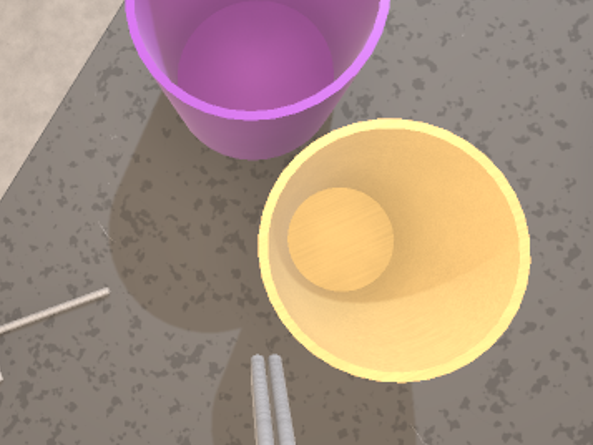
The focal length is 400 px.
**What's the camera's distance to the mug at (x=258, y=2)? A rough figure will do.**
about 20 cm

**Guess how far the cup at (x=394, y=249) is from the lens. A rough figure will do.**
about 21 cm

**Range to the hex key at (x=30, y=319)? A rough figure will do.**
about 19 cm

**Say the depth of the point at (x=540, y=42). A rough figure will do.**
about 22 cm

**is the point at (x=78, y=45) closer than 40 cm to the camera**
no

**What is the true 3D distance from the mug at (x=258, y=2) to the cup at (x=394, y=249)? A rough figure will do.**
about 14 cm

